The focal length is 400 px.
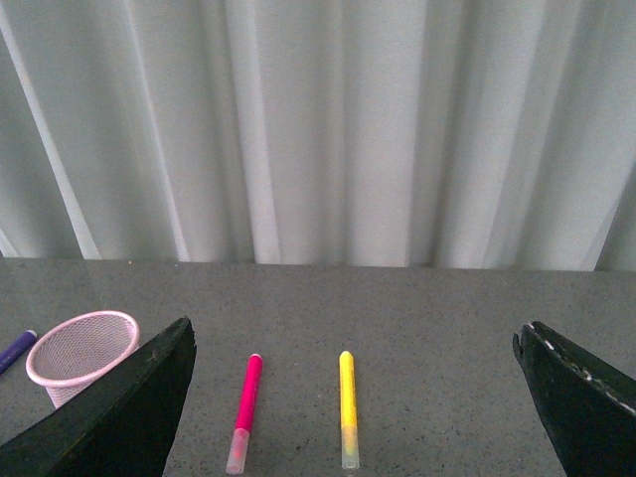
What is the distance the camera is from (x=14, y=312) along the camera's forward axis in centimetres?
55.2

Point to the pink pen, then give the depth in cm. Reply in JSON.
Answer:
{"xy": [245, 409], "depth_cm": 39.1}

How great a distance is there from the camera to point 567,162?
570 millimetres

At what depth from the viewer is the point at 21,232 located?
658 millimetres

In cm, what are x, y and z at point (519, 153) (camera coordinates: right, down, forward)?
(28.2, -12.6, 55.1)

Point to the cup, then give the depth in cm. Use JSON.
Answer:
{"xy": [80, 352], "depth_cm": 37.8}

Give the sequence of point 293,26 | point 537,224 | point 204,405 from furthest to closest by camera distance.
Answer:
1. point 537,224
2. point 293,26
3. point 204,405

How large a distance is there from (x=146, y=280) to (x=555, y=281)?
24.64 inches

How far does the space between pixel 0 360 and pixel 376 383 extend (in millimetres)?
436

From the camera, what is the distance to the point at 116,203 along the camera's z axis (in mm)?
641

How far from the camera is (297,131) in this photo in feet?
1.798

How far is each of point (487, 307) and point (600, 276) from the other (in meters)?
0.213

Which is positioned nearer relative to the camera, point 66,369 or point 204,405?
point 66,369

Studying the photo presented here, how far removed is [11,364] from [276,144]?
16.61 inches

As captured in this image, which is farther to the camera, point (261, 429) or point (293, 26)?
point (293, 26)

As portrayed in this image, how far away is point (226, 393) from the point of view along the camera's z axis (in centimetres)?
42.3

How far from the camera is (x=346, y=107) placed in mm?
547

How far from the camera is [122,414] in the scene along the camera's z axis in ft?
0.227

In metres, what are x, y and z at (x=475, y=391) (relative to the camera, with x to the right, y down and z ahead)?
(0.168, 0.158, 0.421)
